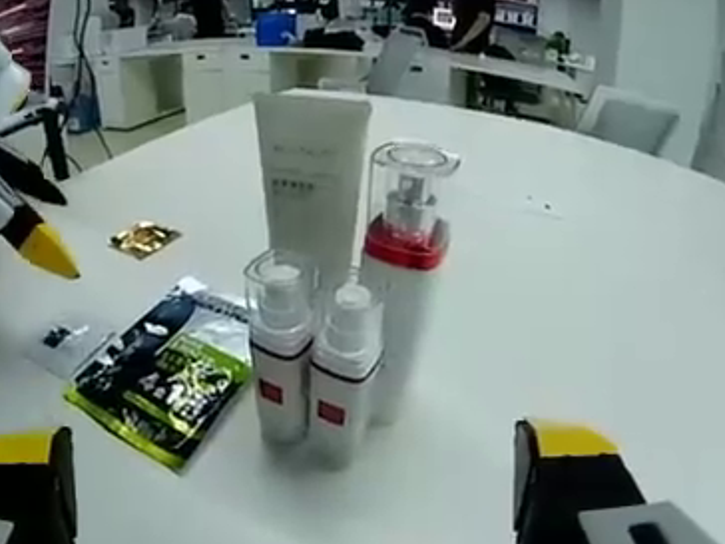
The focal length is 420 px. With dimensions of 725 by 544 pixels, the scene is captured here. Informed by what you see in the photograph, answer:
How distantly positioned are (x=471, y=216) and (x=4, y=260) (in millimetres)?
579

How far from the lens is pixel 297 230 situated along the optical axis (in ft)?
0.719

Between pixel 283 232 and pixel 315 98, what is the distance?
74 millimetres

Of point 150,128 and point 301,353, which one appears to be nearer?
point 301,353

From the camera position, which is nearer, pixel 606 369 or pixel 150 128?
pixel 606 369

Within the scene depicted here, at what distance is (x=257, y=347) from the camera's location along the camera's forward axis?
0.197 m

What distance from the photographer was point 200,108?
9.137 ft

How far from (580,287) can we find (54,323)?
50.8 centimetres

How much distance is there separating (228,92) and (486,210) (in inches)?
104.59

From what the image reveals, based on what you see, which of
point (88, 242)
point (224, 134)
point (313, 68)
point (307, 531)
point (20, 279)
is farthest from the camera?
point (313, 68)

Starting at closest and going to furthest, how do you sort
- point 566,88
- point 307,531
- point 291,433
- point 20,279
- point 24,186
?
point 307,531
point 291,433
point 24,186
point 20,279
point 566,88

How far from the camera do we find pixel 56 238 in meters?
0.244

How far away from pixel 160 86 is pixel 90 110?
0.711 m

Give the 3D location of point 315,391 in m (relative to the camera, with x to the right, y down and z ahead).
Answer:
(-0.022, 0.058, 0.199)

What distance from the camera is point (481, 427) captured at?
0.261 meters

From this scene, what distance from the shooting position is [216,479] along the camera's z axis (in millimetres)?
213

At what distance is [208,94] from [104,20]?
1846 millimetres

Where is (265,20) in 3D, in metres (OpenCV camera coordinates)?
(-0.614, -1.737, 2.490)

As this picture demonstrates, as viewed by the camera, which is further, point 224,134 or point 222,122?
point 222,122

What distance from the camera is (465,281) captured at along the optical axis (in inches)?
15.72

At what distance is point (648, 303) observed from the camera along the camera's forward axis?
1.257 ft

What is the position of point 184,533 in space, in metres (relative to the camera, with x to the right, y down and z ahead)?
(-0.089, 0.144, 0.181)

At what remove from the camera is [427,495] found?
0.717ft
